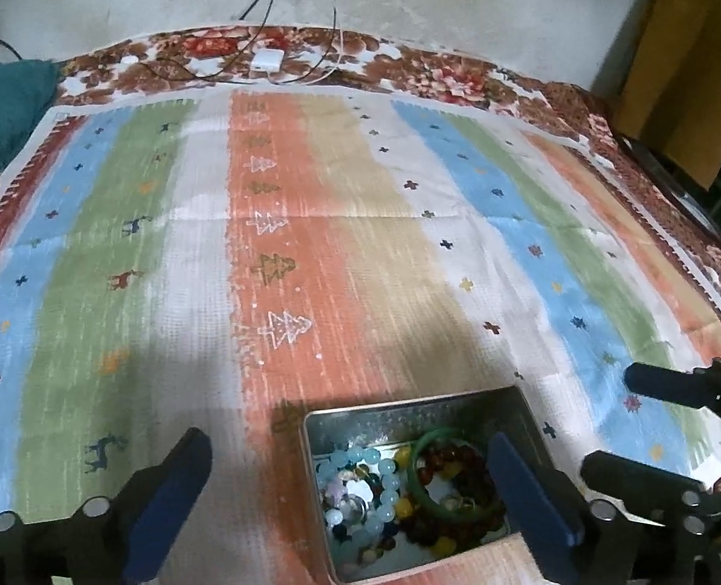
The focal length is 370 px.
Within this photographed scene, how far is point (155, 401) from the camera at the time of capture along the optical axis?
0.727 feet

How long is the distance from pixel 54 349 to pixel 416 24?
44.80 inches

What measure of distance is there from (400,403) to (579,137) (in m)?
1.12

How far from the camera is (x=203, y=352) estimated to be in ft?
0.84

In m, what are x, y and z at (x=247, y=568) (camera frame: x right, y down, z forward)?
(-0.065, 0.157, 0.163)

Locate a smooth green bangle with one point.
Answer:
(419, 488)

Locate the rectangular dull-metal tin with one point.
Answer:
(407, 415)

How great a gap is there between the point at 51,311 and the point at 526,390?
426mm

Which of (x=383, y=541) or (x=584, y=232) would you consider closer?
(x=383, y=541)

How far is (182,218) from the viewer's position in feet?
1.16

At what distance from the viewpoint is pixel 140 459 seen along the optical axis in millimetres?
190

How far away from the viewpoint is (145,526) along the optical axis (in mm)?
61

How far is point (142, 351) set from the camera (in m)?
0.24

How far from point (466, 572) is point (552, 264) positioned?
380 mm

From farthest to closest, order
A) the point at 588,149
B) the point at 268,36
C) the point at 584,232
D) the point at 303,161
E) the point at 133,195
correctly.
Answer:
the point at 588,149 → the point at 268,36 → the point at 584,232 → the point at 303,161 → the point at 133,195

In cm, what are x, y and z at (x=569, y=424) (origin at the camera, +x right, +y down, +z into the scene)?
(18.4, 11.0, 27.3)

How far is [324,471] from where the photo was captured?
0.21 metres

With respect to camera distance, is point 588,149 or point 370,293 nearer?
point 370,293

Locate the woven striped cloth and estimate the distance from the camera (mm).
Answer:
(283,206), 397 mm

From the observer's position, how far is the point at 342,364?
27.8 centimetres
